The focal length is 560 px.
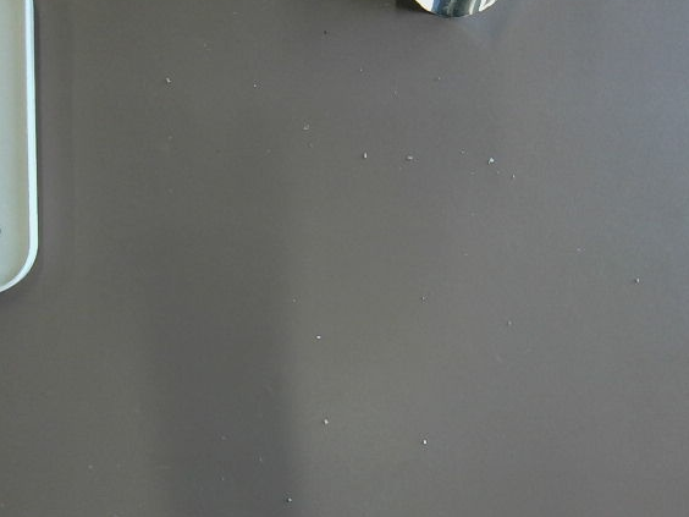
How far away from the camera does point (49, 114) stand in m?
0.37

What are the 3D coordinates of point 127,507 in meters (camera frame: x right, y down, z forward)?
(-0.146, 0.168, 0.381)

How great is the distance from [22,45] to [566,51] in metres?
0.35

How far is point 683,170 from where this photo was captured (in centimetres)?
36.6

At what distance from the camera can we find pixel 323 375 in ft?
1.23

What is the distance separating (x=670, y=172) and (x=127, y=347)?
1.220 feet

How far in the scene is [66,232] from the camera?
371mm

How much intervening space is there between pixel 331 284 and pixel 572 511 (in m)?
0.22

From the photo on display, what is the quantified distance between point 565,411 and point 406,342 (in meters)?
0.11

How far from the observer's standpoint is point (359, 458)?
37.7 cm

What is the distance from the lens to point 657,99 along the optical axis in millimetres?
364

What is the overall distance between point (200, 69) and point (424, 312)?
0.22 metres

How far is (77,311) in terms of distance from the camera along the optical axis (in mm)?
374

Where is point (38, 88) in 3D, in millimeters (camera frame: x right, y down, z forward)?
(-202, -112, 366)

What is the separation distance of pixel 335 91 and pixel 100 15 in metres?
0.16

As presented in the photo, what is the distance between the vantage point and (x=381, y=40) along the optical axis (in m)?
0.36

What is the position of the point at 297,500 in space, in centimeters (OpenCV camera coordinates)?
(-3.1, 16.1, 37.9)

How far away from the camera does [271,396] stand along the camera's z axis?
1.233 feet
